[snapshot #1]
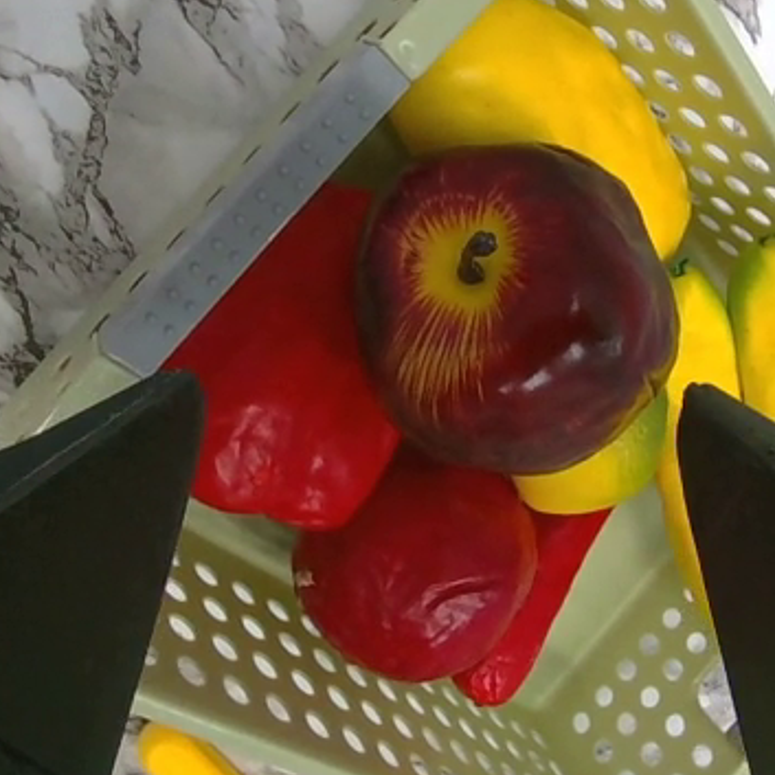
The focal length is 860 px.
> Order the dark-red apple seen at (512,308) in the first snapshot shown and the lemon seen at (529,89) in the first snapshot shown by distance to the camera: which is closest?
dark-red apple
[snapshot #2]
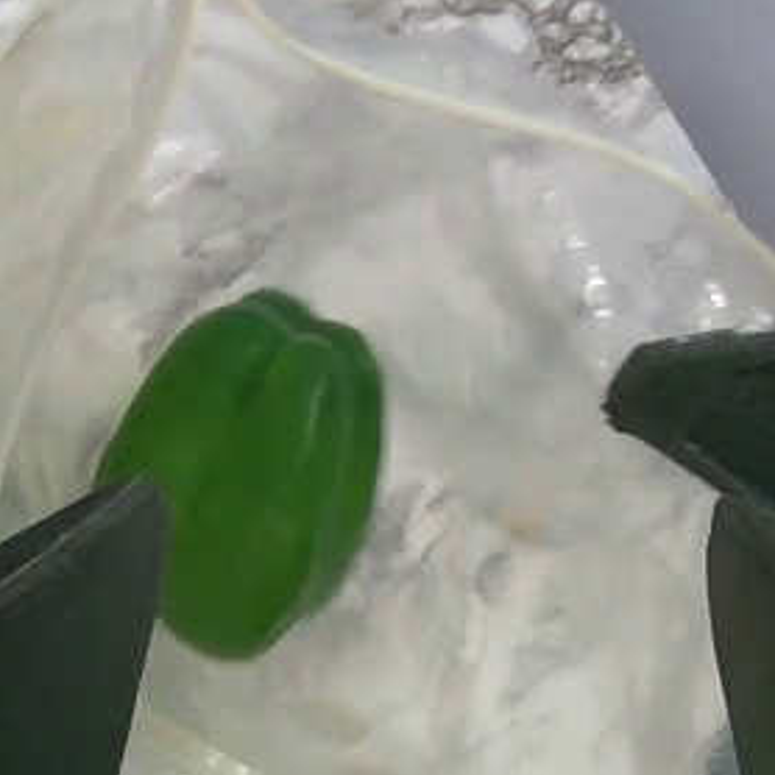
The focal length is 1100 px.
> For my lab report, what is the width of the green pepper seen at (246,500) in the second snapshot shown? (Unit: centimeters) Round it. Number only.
7
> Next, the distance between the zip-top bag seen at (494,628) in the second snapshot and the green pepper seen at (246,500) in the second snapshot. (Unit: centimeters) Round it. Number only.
22
